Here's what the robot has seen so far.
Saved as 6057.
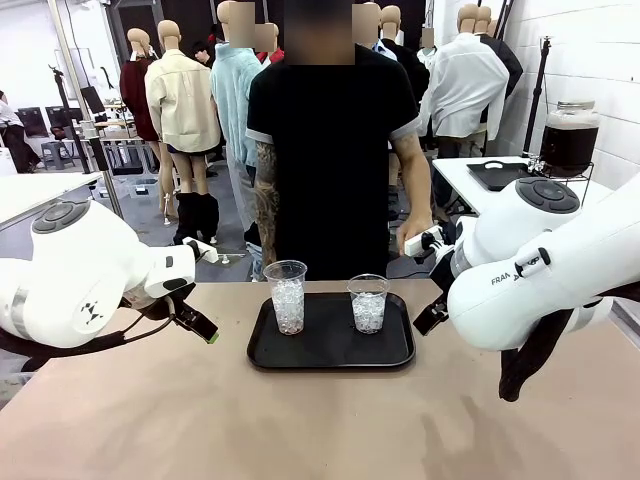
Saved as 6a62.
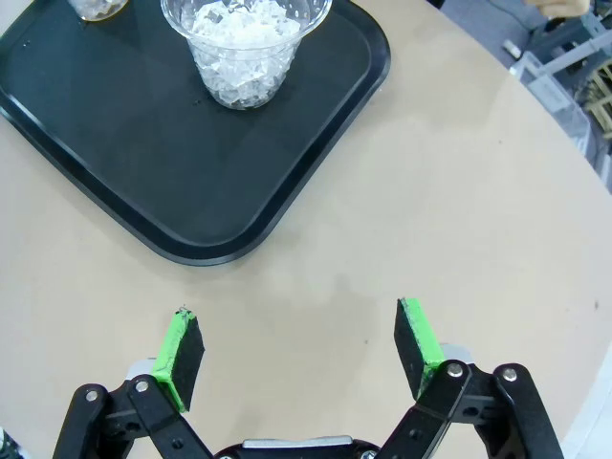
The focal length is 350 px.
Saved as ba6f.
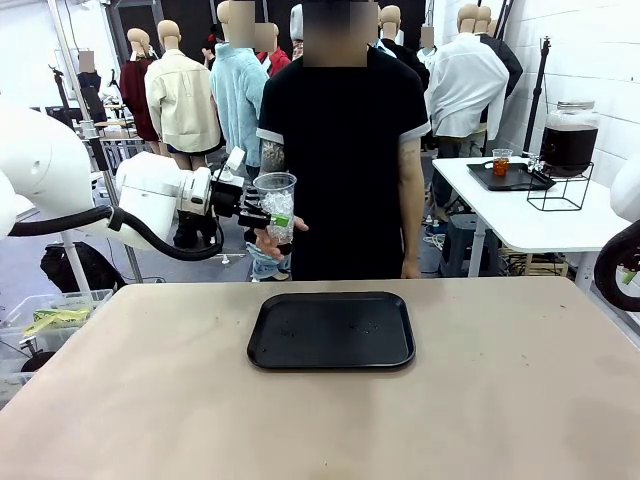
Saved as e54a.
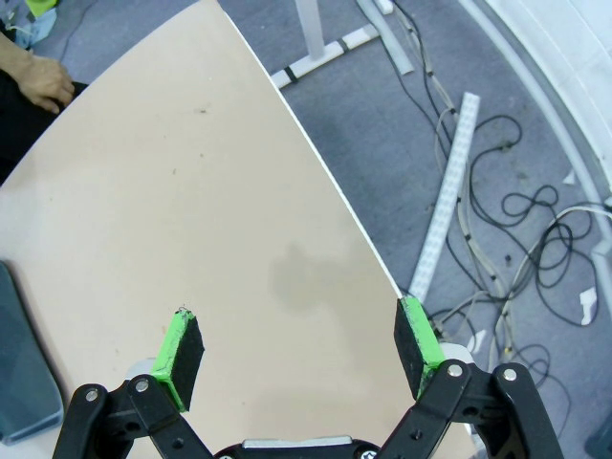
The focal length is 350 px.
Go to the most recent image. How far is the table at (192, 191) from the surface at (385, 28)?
104 cm
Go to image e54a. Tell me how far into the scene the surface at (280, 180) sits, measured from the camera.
32 cm
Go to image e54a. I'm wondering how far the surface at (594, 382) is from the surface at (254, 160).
131 cm
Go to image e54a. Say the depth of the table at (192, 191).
33 cm
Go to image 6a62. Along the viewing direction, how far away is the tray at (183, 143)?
24 cm
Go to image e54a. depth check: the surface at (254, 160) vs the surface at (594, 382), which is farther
the surface at (594, 382)
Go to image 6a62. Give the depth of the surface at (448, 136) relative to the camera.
29 cm
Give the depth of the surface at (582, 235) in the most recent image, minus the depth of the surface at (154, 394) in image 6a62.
81 cm
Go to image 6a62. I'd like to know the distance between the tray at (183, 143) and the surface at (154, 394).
20 cm
